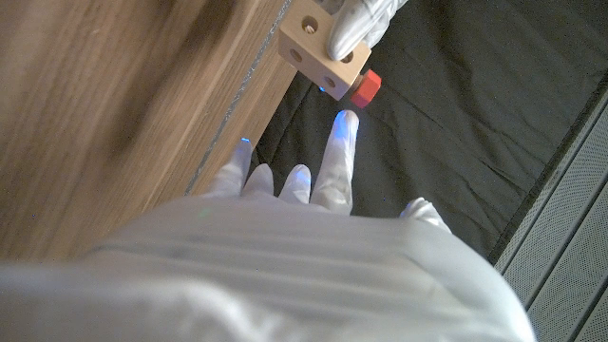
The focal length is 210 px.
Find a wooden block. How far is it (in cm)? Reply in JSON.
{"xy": [316, 49], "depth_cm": 15.4}
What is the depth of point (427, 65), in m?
0.624
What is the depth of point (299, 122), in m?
0.634
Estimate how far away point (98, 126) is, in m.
0.178
